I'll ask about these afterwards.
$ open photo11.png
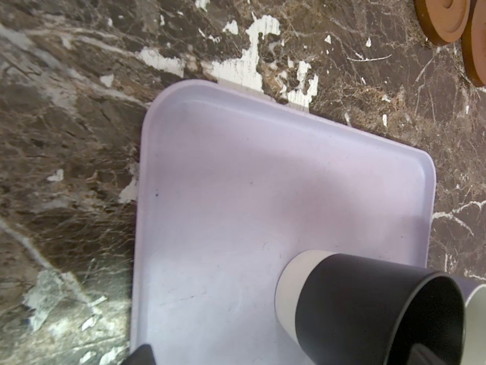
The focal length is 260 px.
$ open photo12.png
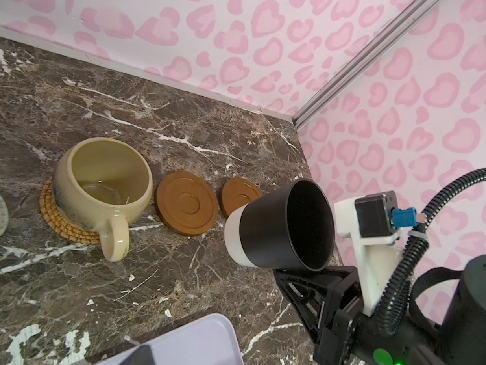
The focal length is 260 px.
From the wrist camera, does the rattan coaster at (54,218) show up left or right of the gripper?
left
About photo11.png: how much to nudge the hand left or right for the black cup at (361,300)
4.6 cm right
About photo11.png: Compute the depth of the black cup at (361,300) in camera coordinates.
14.4 cm
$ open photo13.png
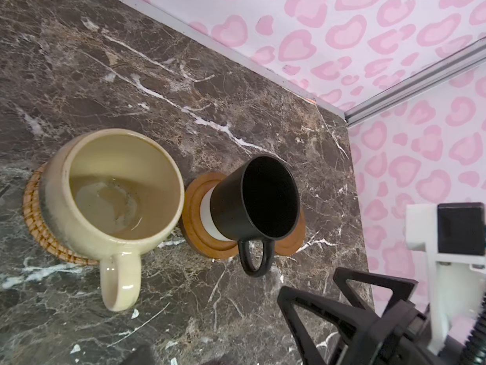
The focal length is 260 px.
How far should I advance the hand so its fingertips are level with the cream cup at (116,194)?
18.9 cm
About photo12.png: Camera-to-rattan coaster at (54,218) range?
32.8 cm
